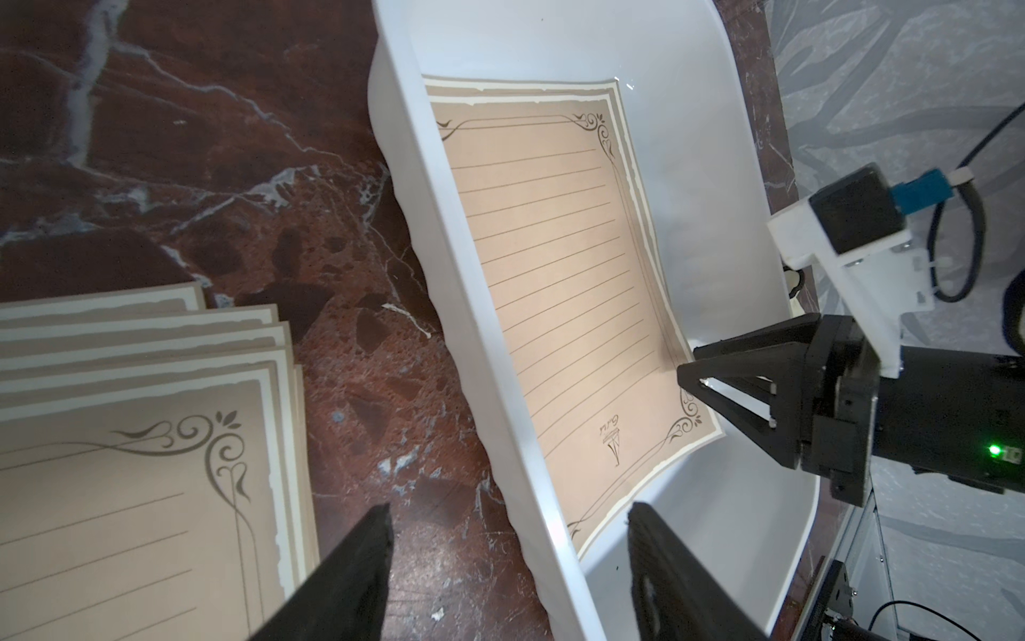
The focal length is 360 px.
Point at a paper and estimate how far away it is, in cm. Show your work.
Pixel: (538, 150)
Endpoints: (519, 84), (646, 481)
Size in pixels = √((646 − 519)² + (481 − 84)²) = 417 px
Actual size ≈ 26.1 cm
Distance from the camera = focal length × actual size ÷ size in pixels = 360 × 26.1 ÷ 417 = 22.5 cm
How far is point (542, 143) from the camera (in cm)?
22.5
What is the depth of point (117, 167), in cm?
12.0
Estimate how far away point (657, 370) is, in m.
0.27
